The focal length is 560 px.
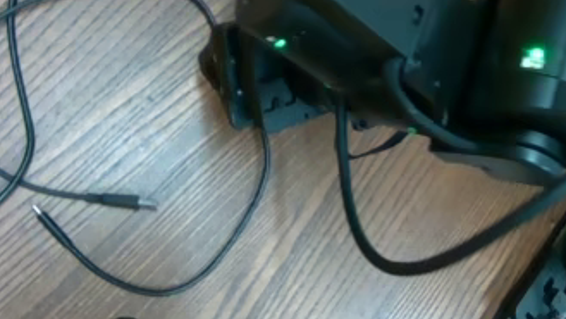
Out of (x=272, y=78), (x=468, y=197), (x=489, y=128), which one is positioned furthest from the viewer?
(x=468, y=197)

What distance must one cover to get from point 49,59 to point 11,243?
133mm

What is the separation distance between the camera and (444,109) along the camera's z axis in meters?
0.236

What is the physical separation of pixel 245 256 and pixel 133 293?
86mm

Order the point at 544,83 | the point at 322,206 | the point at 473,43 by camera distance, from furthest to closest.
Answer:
the point at 322,206 > the point at 473,43 > the point at 544,83

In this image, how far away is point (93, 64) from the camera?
436 mm

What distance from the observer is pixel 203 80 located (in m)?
0.454

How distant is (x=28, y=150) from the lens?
418 mm

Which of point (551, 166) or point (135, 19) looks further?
point (135, 19)

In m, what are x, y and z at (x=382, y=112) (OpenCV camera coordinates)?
(0.049, -0.023, 0.267)

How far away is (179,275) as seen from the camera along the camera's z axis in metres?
0.435

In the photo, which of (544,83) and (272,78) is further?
(272,78)

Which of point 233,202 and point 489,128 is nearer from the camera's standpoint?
point 489,128

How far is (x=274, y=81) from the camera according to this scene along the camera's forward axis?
1.110 feet

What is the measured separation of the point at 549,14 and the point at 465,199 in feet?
1.033

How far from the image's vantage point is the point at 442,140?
0.777ft

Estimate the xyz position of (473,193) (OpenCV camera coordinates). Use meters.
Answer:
(0.178, 0.032, 0.504)

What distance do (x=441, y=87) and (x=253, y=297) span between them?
10.64 inches

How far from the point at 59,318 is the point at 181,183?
12.5cm

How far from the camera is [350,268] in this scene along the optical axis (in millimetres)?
468

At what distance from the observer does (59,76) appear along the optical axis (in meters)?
0.430

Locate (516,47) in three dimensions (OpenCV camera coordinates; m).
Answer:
(0.093, -0.045, 0.213)

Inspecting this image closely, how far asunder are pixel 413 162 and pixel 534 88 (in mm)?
292
